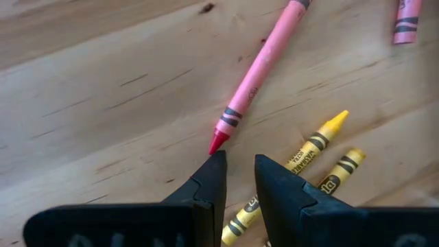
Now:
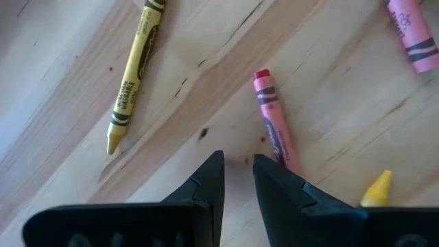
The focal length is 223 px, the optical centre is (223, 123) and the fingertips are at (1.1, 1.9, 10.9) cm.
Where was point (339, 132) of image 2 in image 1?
[327, 67]
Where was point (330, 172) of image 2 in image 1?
[304, 100]
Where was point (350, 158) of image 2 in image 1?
[324, 92]
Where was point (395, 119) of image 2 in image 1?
[365, 74]
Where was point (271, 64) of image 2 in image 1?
out of view
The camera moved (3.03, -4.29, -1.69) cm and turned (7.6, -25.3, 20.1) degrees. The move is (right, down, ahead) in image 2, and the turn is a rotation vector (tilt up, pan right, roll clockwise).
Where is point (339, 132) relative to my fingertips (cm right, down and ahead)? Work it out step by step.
Match in image 1: (327, 67)
Lens distortion: small
Corrected for the turn = (327, 67) rotated by (-7.6, 25.3, -20.1) degrees = (445, 20)
Parallax in y = 20 - 132 = -112 px
Pixels from centre = 20 - 123 = -103 px
Depth = (focal length * move down - pixels from centre * move ahead) / parallax = (223 * (-4.29) - (-103) * (-1.69)) / (-112) = (-956.67 - 174.07) / (-112) = -1130.74 / (-112) = 10.1 cm
Right of the camera = (x - centre x) * depth / focal length = (339 - 223) * 10.1 / 223 = 5.3 cm
Down from the camera = (y - centre y) * depth / focal length = (132 - 123) * 10.1 / 223 = 0.4 cm
From the fingertips = (right, down, depth) - fingertips = (5.3, 0.4, 10.1) - (1.1, 1.9, 10.9) = (4.2, -1.5, -0.8) cm
Between the fingers? maybe
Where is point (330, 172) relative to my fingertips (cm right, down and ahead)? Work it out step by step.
Match in image 1: (304, 100)
Lens distortion: small
Corrected for the turn = (304, 100) rotated by (-7.6, 25.3, -20.1) degrees = (429, 72)
Parallax in y = 72 - 172 = -100 px
Pixels from centre = 72 - 123 = -51 px
Depth = (focal length * move down - pixels from centre * move ahead) / parallax = (223 * (-4.29) - (-51) * (-1.69)) / (-100) = (-956.67 - 86.19) / (-100) = -1042.86 / (-100) = 10.4 cm
Right of the camera = (x - centre x) * depth / focal length = (330 - 223) * 10.4 / 223 = 5.0 cm
Down from the camera = (y - centre y) * depth / focal length = (172 - 123) * 10.4 / 223 = 2.3 cm
From the fingertips = (right, down, depth) - fingertips = (5.0, 2.3, 10.4) - (1.1, 1.9, 10.9) = (3.9, 0.4, -0.5) cm
Between the fingers? maybe
